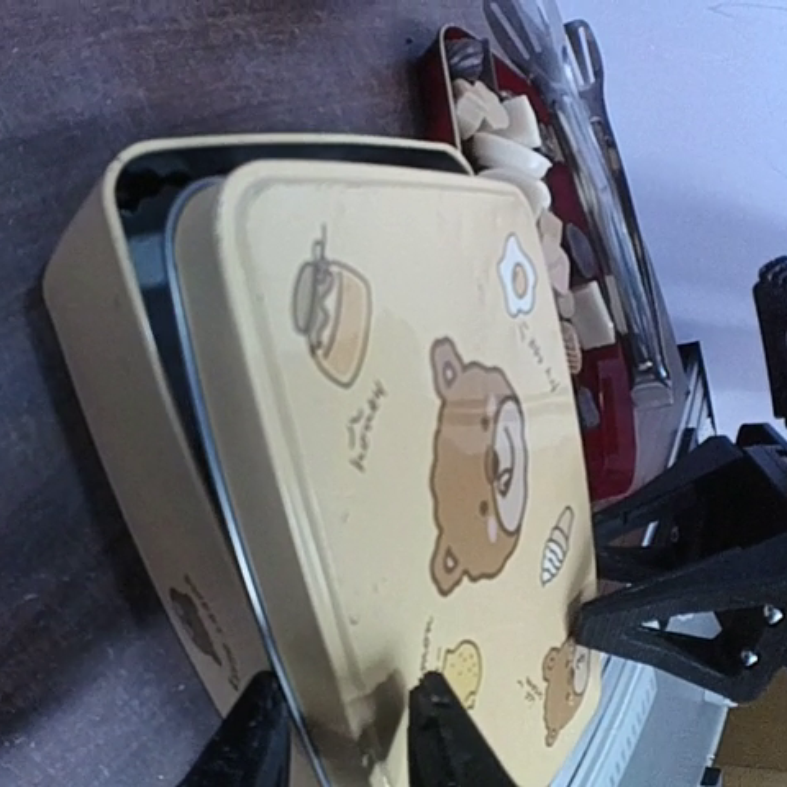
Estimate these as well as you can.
horizontal and vertical gripper correction for the bear-print lid = right by 0.1 in / up by 2.3 in
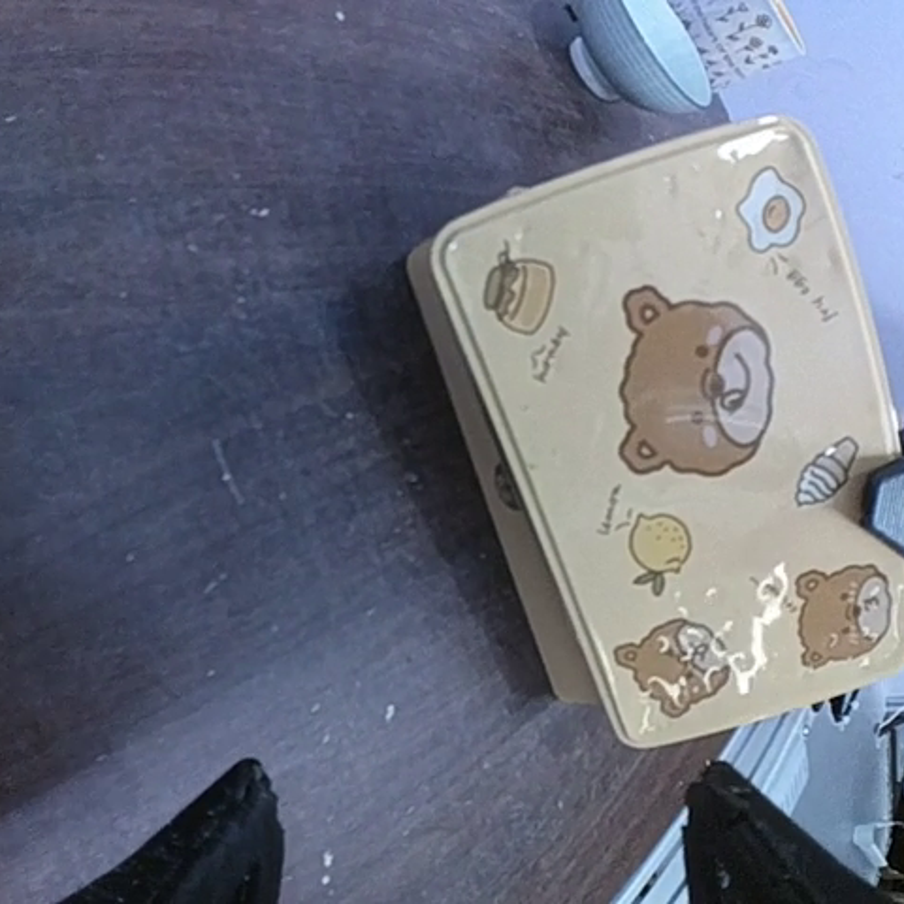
horizontal and vertical gripper correction for the bear-print lid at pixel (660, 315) = right by 1.8 in / up by 2.3 in
